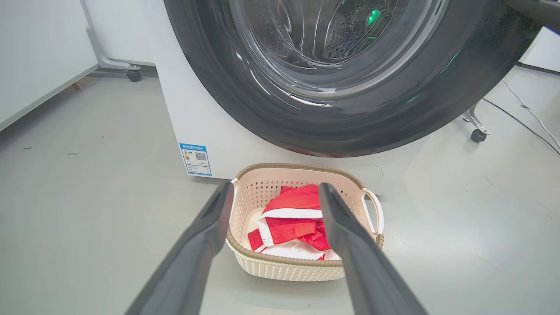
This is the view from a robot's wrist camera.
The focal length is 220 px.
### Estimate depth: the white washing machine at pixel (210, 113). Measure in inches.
18.1 in

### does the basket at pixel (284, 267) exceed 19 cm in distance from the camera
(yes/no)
yes

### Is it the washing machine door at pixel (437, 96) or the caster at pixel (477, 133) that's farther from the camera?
the caster

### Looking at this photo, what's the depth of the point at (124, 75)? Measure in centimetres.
108.7 cm

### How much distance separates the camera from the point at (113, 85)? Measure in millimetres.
1000 mm

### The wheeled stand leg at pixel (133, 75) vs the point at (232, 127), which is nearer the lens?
the point at (232, 127)

